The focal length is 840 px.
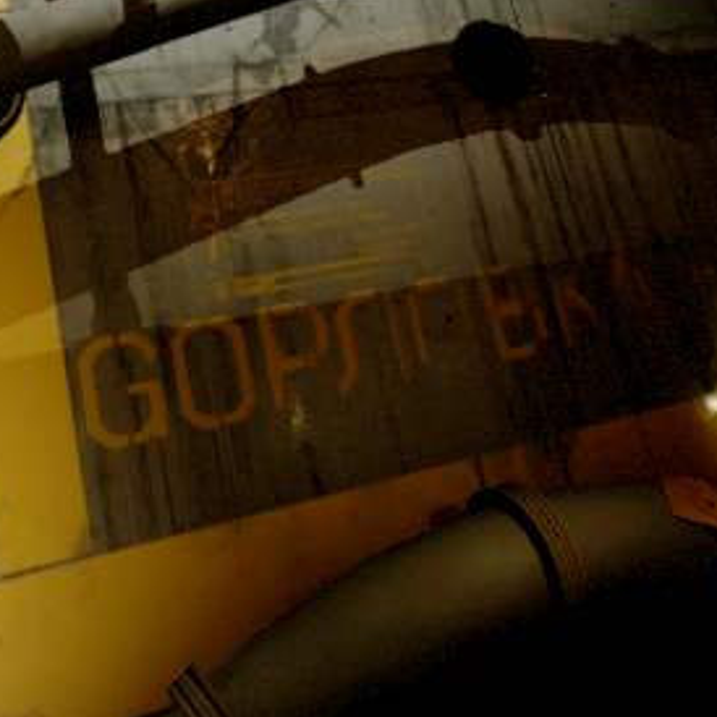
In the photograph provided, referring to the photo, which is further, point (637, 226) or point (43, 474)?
point (637, 226)

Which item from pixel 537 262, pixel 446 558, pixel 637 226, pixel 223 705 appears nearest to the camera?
pixel 223 705

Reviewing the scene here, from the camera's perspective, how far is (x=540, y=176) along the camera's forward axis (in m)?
7.71

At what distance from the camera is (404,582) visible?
552cm

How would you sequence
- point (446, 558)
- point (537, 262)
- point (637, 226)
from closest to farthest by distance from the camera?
1. point (446, 558)
2. point (537, 262)
3. point (637, 226)

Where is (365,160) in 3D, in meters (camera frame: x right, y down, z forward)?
(0.05, -1.68, 6.99)

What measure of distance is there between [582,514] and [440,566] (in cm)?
111

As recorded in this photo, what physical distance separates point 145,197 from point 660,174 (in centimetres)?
498

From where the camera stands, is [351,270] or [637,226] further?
[637,226]

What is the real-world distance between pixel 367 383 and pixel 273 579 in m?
1.58

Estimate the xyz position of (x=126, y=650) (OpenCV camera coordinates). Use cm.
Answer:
(-158, 188, 591)

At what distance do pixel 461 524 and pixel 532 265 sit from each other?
104 inches

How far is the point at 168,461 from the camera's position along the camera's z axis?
6112 millimetres

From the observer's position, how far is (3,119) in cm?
567

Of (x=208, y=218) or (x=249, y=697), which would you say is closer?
(x=249, y=697)

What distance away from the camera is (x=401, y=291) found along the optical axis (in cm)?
702

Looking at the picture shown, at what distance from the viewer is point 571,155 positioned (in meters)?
7.89

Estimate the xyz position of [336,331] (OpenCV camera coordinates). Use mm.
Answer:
(-203, -250, 6741)

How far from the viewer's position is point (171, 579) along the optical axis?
239 inches

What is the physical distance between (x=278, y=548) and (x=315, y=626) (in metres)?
1.16

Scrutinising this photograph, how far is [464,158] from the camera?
7.40 meters

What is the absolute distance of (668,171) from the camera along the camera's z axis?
8.33m

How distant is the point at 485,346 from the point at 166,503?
9.53 feet
